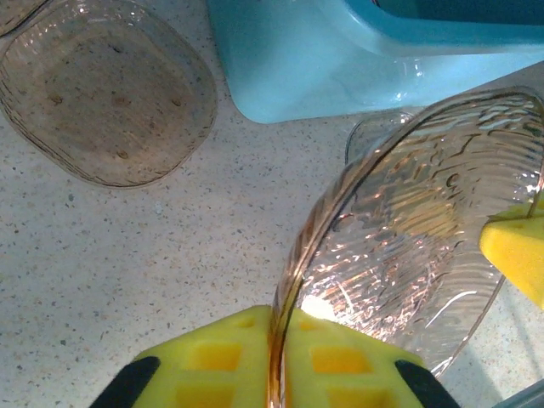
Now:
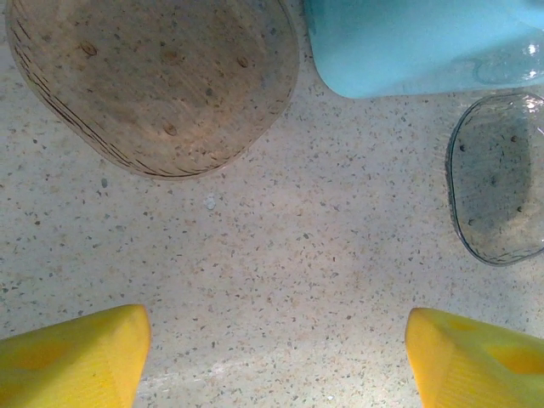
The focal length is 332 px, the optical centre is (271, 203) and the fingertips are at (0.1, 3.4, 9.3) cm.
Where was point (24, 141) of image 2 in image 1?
[5, 169]
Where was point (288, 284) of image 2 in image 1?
[228, 271]
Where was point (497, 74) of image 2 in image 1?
[370, 97]
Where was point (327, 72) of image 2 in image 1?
[242, 105]
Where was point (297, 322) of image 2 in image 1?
[238, 302]
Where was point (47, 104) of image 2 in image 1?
[26, 139]
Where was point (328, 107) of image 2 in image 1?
[247, 131]
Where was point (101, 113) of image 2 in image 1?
[67, 144]
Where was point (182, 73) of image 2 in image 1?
[129, 112]
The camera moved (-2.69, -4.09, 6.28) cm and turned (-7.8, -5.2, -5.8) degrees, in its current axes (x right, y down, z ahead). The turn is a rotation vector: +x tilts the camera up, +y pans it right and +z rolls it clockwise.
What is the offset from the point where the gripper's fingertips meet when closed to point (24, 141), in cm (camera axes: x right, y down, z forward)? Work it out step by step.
Same point in image 1: (5, 169)
Lens distortion: small
With the camera's turn undone = (5, 169) rotated by (7.8, 5.2, 5.8) degrees = (51, 102)
Disparity in y = 102 - 141 = -39 px
Pixels from centre = 102 - 203 = -101 px
Depth = (focal length * move down - pixels from centre * move ahead) / disparity = (332 * (-4.09) - (-101) * 6.28) / (-39) = (-1357.88 - (-634.28)) / (-39) = -723.6 / (-39) = 18.6 cm
Right of the camera: about -14.1 cm
Down from the camera: about -3.5 cm
From the fingertips = (right, down, depth) - fingertips = (-14.1, -3.5, 18.6) - (0.1, 3.4, 9.3) = (-14.2, -6.9, 9.3) cm
Between the fingers? no
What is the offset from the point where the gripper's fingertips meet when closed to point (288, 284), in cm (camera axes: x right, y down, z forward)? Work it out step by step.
Same point in image 1: (228, 271)
Lens distortion: small
With the camera's turn undone = (228, 271) rotated by (7.8, 5.2, 5.8) degrees = (255, 222)
Disparity in y = 222 - 284 = -62 px
Pixels from centre = 222 - 203 = 19 px
Depth = (focal length * move down - pixels from centre * move ahead) / disparity = (332 * (-4.09) - 19 * 6.28) / (-62) = (-1357.88 - 119.32) / (-62) = -1477.2 / (-62) = 23.8 cm
Right of the camera = (x - centre x) * depth / focal length = (288 - 271) * 23.8 / 332 = 1.2 cm
Down from the camera = (y - centre y) * depth / focal length = (284 - 203) * 23.8 / 332 = 5.8 cm
From the fingertips = (right, down, depth) - fingertips = (1.2, 5.8, 23.8) - (0.1, 3.4, 9.3) = (1.1, 2.4, 14.5) cm
Between the fingers? no
